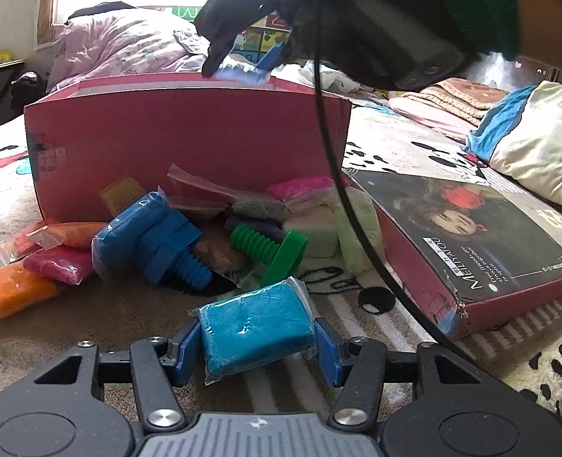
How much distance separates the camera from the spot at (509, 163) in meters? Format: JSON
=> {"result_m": 0.605}
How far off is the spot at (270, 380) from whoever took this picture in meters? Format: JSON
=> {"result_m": 0.141}
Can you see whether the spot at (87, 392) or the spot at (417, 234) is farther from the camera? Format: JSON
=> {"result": "spot at (417, 234)"}
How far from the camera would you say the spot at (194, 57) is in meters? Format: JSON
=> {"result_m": 1.060}
